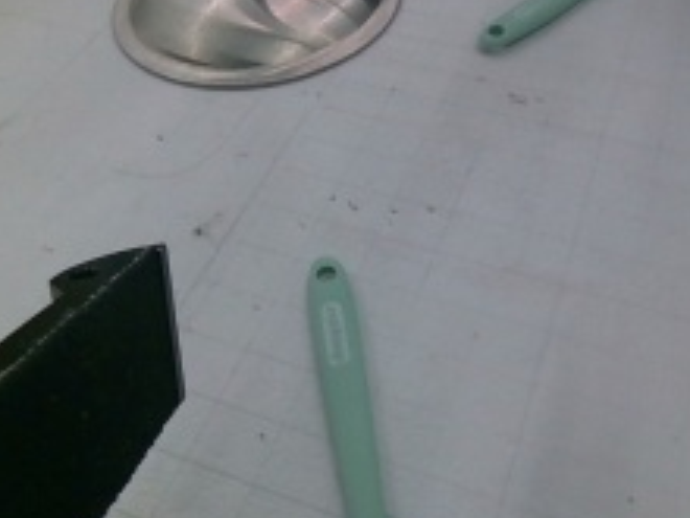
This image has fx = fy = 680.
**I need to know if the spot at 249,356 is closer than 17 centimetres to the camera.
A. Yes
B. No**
B.

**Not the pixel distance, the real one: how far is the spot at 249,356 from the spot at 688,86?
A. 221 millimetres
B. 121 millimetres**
A.

